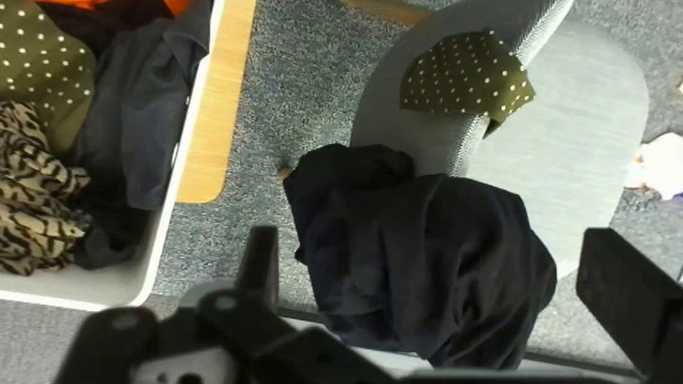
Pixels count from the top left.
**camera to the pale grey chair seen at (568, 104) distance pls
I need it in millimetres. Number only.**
903

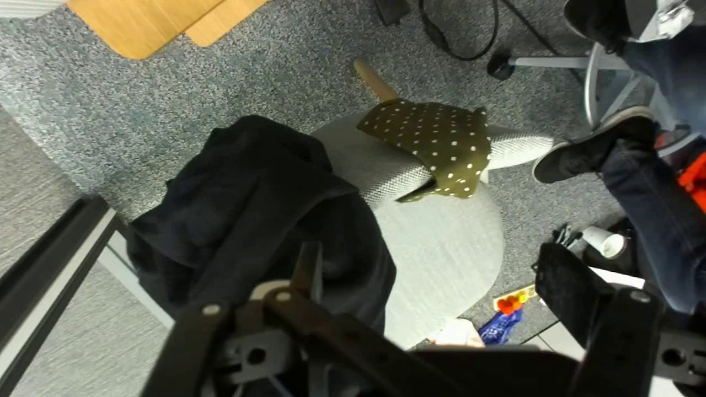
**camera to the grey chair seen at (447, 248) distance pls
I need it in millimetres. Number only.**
775

